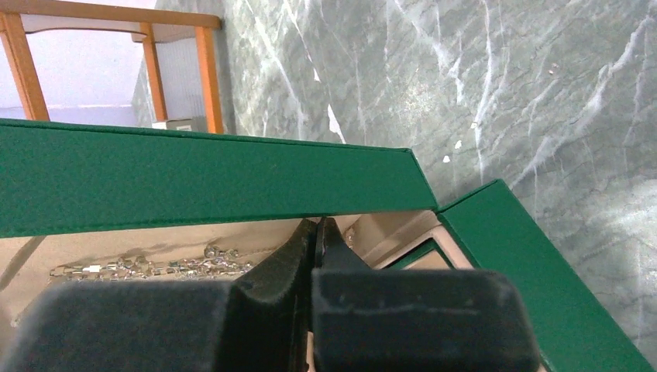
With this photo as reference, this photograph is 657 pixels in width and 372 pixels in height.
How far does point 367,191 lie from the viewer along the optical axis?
0.387 feet

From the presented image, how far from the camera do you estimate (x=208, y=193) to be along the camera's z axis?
0.289ft

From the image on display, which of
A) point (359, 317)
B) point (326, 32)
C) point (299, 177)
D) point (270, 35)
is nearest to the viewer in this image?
point (359, 317)

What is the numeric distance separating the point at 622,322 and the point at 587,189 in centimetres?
5.9

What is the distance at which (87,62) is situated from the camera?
52.7cm

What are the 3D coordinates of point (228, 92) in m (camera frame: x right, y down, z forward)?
(-0.110, -0.096, 0.350)

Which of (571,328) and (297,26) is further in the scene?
(297,26)

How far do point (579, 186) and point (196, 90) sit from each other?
0.384 m

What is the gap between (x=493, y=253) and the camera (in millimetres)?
133

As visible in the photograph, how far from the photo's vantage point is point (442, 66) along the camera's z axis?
17.6 centimetres

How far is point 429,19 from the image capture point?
0.175m

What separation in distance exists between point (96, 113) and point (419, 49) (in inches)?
27.28

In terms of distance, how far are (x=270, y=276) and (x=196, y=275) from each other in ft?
0.302

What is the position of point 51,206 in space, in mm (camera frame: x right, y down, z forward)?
(-59, 5, 69)

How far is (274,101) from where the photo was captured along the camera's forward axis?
0.966 ft

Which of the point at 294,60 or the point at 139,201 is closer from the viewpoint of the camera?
the point at 139,201

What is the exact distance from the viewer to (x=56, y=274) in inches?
4.81

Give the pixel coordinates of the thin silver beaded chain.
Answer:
[147, 267]
